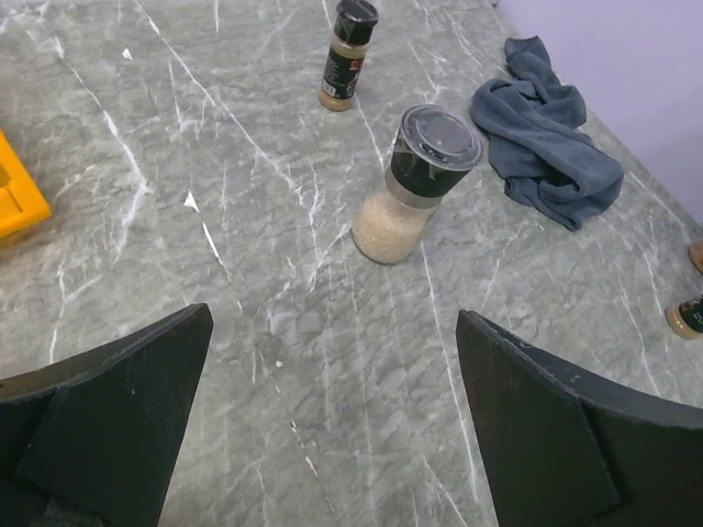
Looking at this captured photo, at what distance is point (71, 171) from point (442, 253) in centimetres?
33.2

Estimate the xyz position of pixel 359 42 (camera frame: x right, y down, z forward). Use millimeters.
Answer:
(9, -216, 413)

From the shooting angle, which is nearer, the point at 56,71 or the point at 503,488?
the point at 503,488

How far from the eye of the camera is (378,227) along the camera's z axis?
35.7 cm

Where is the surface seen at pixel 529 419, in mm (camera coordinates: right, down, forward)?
(37, 32, 88)

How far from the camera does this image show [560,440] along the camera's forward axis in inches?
2.97

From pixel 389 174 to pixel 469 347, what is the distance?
21.5 centimetres

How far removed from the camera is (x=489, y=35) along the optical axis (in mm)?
671

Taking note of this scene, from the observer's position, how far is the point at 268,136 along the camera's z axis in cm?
43.0

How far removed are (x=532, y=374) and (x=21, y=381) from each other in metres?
0.10

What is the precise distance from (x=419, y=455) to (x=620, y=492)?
0.898 ft

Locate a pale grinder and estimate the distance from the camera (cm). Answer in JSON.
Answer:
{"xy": [419, 186], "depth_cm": 30.6}

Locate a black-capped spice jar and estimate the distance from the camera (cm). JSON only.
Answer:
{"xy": [347, 55], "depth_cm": 42.1}

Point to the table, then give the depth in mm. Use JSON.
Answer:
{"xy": [220, 165], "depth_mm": 396}

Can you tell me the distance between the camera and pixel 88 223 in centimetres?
33.2

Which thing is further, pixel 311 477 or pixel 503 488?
pixel 311 477

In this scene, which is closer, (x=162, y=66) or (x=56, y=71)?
(x=56, y=71)

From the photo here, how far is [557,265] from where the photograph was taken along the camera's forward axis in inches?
17.83

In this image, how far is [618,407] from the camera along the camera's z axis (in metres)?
0.07

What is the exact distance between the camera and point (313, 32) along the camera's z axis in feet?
1.78
